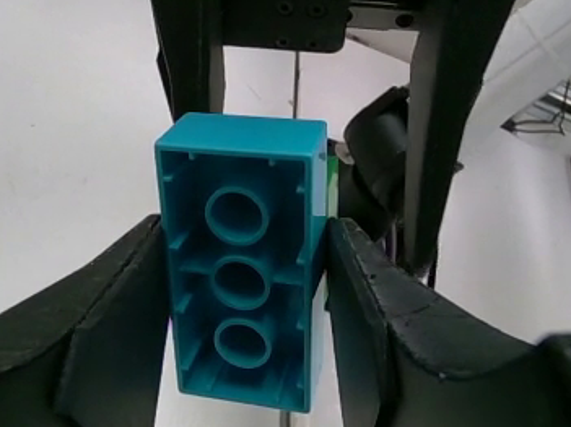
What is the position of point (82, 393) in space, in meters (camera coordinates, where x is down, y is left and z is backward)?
(0.022, 0.026, -0.081)

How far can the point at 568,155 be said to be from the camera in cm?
88.2

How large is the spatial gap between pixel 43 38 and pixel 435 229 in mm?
507

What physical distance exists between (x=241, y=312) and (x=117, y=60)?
1.640ft

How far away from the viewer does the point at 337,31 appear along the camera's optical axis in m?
0.187

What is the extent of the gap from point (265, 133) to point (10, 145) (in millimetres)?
416

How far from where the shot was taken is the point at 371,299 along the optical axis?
3.70 inches

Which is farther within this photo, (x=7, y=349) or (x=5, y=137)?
(x=5, y=137)

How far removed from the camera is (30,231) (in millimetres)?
453

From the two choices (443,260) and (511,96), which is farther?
(443,260)

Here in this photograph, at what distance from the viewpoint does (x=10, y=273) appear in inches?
16.89

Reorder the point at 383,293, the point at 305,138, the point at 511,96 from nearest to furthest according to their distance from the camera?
the point at 383,293
the point at 305,138
the point at 511,96

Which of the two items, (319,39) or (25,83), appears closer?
(319,39)

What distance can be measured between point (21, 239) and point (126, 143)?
0.430ft

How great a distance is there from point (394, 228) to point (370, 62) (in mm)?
295

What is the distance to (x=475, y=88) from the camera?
149mm

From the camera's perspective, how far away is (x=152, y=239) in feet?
0.415

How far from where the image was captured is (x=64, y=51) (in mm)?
566

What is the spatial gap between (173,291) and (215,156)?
0.104 feet

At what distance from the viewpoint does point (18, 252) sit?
44.0cm

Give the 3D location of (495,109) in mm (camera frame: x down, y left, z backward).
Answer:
(-79, -159, -479)

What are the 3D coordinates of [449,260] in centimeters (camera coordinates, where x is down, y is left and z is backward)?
(4.6, -16.2, -63.7)

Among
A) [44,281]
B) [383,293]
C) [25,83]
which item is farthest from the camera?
[25,83]
